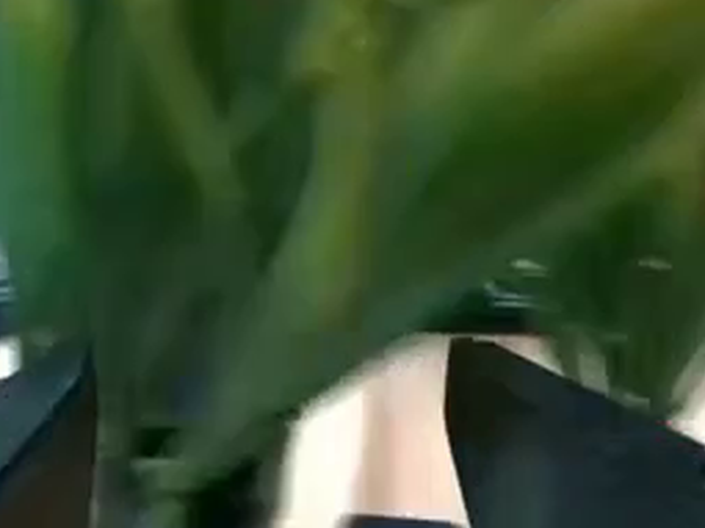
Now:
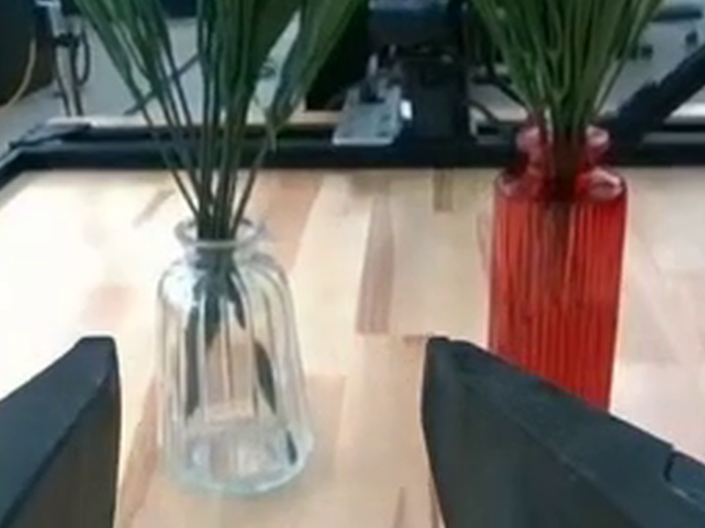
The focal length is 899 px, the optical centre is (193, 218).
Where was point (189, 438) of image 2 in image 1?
out of view
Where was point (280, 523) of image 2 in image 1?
out of view
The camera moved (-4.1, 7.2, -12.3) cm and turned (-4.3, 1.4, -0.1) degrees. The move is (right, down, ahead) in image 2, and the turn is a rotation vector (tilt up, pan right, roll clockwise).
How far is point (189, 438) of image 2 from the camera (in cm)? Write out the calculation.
Same point in image 1: out of view, so can't triangulate
Depth ≈ 34.8 cm
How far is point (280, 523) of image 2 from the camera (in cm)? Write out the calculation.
Same point in image 1: out of view, so can't triangulate
Depth ≈ 35.2 cm
